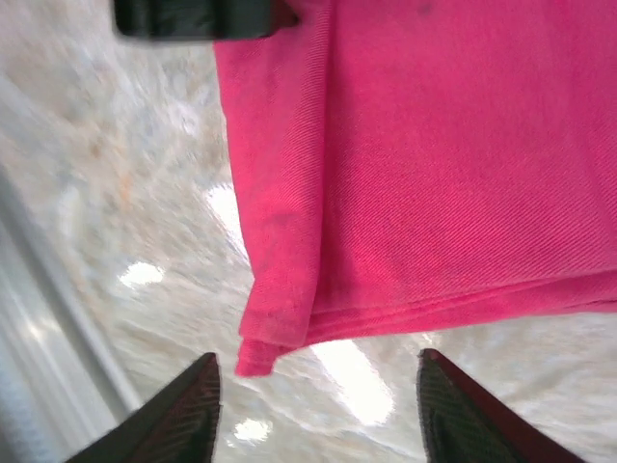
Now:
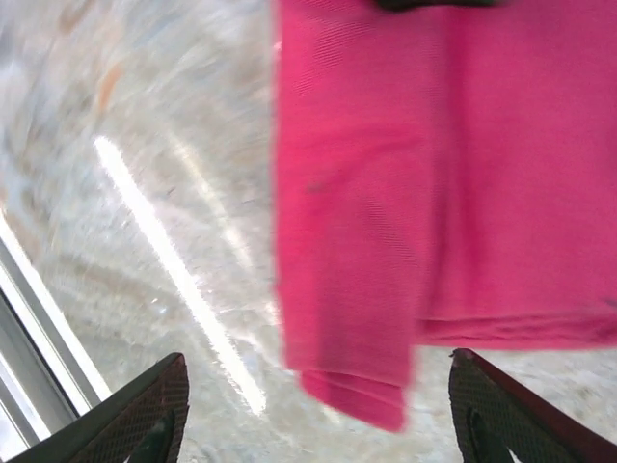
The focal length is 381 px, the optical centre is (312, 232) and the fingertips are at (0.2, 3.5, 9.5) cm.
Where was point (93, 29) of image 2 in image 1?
[111, 149]
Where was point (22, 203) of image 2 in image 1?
[90, 286]
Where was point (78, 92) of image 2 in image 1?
[110, 198]
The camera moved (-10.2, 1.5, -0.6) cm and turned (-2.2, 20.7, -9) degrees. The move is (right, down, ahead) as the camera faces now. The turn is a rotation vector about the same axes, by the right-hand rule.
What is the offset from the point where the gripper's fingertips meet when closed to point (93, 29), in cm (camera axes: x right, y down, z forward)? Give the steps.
Same point in image 1: (111, 149)
Lens distortion: small
Corrected for the turn = (111, 149) rotated by (2.2, -20.7, 9) degrees = (-97, 49)
Parallax in x = -97 - 93 = -190 px
Pixels from centre = -97 - 312 = -409 px
Depth = (focal length * move right - pixels from centre * move ahead) / parallax = (381 * (-10.2) - (-409) * (-0.6)) / (-190) = (-3886.2 - 245.4) / (-190) = -4131.6 / (-190) = 21.7 cm
Right of the camera: about -12.6 cm
Down from the camera: about -11.7 cm
Offset = (right, down, depth) - fingertips = (-12.6, -11.7, 21.7) - (0.2, 3.5, 9.5) = (-12.8, -15.2, 12.2) cm
Between the fingers? no
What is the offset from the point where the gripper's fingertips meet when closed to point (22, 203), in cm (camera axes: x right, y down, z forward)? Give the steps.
Same point in image 1: (90, 286)
Lens distortion: small
Corrected for the turn = (90, 286) rotated by (2.2, -20.7, 9) degrees = (-163, 226)
Parallax in x = -163 - 22 = -185 px
Pixels from centre = -163 - 312 = -475 px
Depth = (focal length * move right - pixels from centre * move ahead) / parallax = (381 * (-10.2) - (-475) * (-0.6)) / (-185) = (-3886.2 - 285) / (-185) = -4171.2 / (-185) = 22.5 cm
Right of the camera: about -17.4 cm
Down from the camera: about -1.8 cm
Offset = (right, down, depth) - fingertips = (-17.4, -1.8, 22.5) - (0.2, 3.5, 9.5) = (-17.6, -5.3, 13.0) cm
Between the fingers? no
